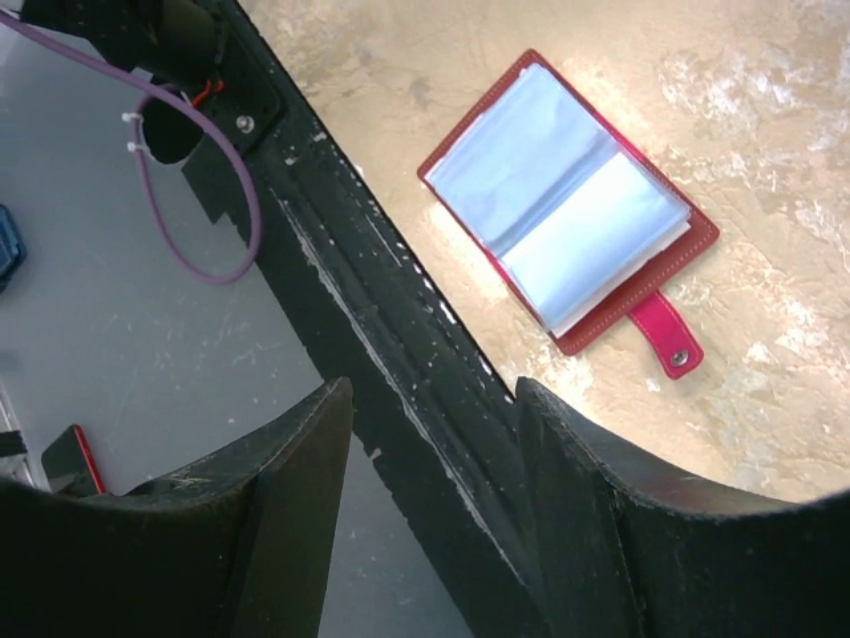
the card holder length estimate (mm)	160
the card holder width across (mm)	101
